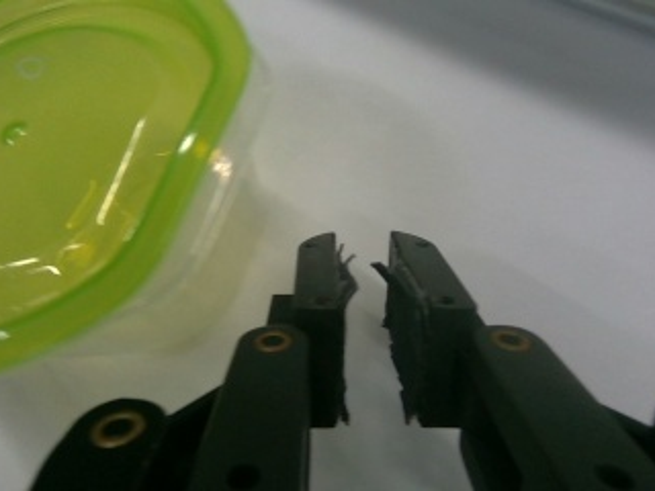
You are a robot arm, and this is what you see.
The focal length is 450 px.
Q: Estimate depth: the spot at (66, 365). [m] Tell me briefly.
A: Close to 0.138 meters.
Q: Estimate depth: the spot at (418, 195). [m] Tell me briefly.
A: Close to 0.137 meters.
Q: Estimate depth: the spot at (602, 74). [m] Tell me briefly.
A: Close to 0.142 meters.
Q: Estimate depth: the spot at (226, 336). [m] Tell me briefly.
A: Close to 0.131 meters.
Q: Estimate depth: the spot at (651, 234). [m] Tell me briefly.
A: Close to 0.119 meters.
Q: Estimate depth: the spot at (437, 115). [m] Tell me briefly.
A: Close to 0.148 meters.
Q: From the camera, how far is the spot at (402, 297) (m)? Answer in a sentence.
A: Its depth is about 0.087 meters.
